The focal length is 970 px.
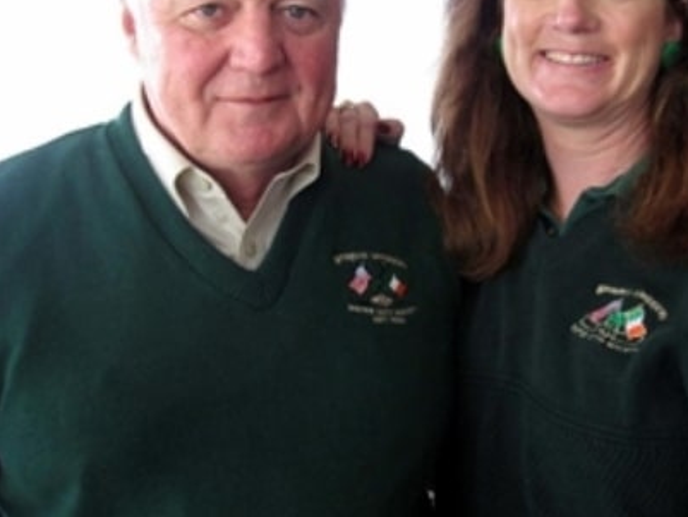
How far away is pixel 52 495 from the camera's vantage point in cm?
109

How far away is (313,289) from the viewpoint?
119 centimetres

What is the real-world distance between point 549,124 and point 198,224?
1.74ft

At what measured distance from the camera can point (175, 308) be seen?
1116 millimetres

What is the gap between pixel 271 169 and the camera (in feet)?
4.04

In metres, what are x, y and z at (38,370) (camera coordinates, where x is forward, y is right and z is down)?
(1.08, -0.33, 0.12)

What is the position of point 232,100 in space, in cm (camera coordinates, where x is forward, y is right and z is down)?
(115, -13, -19)

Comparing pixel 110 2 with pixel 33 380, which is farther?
pixel 110 2

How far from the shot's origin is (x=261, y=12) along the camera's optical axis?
1130 millimetres

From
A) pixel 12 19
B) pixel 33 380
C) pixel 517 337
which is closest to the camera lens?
pixel 33 380

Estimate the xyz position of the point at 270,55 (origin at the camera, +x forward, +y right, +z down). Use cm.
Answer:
(113, -9, -24)

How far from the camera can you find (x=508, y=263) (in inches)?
53.5

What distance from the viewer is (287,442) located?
1126mm

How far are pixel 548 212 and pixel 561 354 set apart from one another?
0.80 feet

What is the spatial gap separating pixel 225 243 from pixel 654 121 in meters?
0.61

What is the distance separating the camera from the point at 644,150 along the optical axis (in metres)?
1.33

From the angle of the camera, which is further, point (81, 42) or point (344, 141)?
point (81, 42)

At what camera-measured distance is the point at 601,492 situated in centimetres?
116

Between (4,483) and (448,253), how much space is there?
640mm

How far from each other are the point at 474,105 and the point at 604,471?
614 millimetres

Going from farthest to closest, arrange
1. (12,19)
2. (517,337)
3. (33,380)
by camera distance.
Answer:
(12,19) > (517,337) > (33,380)

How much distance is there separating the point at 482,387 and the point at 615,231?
0.27 m

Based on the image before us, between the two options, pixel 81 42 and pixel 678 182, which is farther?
pixel 81 42
